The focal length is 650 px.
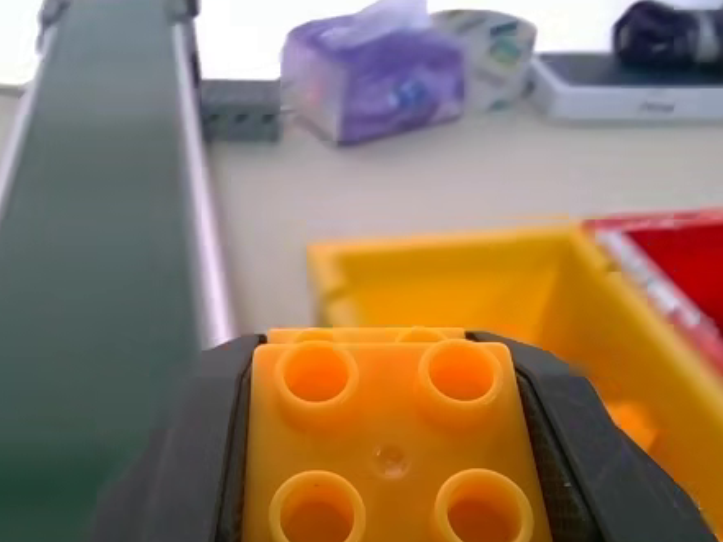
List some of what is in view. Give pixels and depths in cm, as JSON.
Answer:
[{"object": "block", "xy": [394, 478], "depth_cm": 7.1}]

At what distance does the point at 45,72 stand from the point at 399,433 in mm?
425

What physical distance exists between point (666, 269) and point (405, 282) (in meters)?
0.122

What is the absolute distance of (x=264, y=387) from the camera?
79mm

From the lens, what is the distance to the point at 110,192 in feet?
0.969

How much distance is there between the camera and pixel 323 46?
0.492 m

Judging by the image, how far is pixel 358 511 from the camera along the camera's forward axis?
0.214ft

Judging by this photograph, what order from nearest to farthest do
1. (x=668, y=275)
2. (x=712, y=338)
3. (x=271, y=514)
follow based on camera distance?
(x=271, y=514) → (x=712, y=338) → (x=668, y=275)

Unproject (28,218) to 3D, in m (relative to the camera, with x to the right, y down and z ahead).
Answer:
(-0.145, -0.023, 0.272)

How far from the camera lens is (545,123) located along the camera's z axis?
56.1 centimetres

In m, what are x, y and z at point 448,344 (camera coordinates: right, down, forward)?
(0.011, 0.009, 0.082)

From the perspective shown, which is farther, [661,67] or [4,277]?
[661,67]

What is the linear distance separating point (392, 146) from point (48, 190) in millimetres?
282

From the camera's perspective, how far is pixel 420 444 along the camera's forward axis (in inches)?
2.93

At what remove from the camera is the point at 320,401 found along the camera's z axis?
7.5cm

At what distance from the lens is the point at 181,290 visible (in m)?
0.240

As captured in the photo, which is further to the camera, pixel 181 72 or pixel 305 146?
pixel 305 146

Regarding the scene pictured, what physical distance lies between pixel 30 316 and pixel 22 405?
0.044 m
